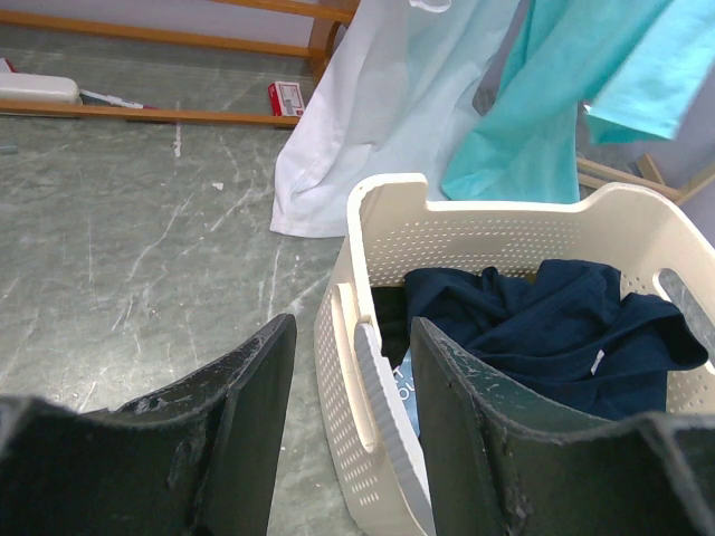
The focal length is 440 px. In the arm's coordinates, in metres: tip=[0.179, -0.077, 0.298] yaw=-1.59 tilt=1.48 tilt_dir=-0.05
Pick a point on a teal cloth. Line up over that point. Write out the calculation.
Teal cloth: at (644, 103)
Spot straight below the gripper: (255, 473)
Offset right in the picture ≈ 0.249 m
Offset up in the picture ≈ 0.252 m
Picture right, in the arm's axes = (cos(yaw), sin(yaw)) = (cos(-1.59), sin(-1.59)) = (-0.019, -1.000)
Picture up, in the arm's axes = (-sin(yaw), cos(yaw)) = (1.000, -0.019)
Move = offset right · picture right + offset up · picture up = 0.249 · (-0.019, -1.000) + 0.252 · (1.000, -0.019) = (0.247, -0.254) m
Target = tip + move = (0.179, -0.077) + (0.247, -0.254) = (0.426, -0.331) m
Distance to move = √(0.247² + (-0.254)²) = 0.354 m
Lined up before the move (within 0.02 m)? 0.354 ≥ 0.02, so no
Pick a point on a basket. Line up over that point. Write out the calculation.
Basket: at (627, 228)
Spot straight below the gripper: (255, 473)
Offset right in the picture ≈ 0.344 m
Offset up in the picture ≈ 0.238 m
Picture right, in the arm's axes = (cos(yaw), sin(yaw)) = (cos(-1.59), sin(-1.59)) = (-0.019, -1.000)
Picture up, in the arm's axes = (-sin(yaw), cos(yaw)) = (1.000, -0.019)
Move = offset right · picture right + offset up · picture up = 0.344 · (-0.019, -1.000) + 0.238 · (1.000, -0.019) = (0.231, -0.349) m
Target = tip + move = (0.179, -0.077) + (0.231, -0.349) = (0.410, -0.426) m
Distance to move = √(0.231² + (-0.349)²) = 0.419 m
Lined up before the move (within 0.02 m)? 0.419 ≥ 0.02, so no
